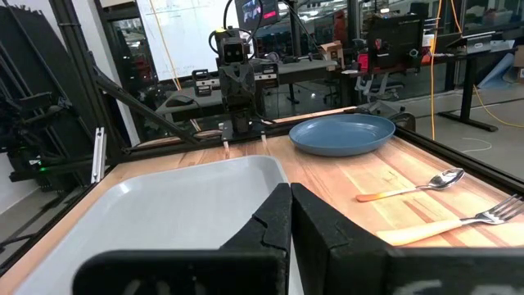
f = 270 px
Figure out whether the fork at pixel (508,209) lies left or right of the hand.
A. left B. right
B
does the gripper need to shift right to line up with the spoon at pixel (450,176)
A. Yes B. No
A
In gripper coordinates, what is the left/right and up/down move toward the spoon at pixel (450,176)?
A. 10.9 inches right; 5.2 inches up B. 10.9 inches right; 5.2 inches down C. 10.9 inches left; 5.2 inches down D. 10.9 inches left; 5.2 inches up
B
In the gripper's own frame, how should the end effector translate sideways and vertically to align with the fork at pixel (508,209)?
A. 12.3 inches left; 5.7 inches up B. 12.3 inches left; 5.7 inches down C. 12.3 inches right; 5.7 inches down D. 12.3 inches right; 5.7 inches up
C
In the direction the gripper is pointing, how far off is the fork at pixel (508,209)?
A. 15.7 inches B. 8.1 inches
B
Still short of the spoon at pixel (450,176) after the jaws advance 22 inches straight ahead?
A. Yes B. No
B
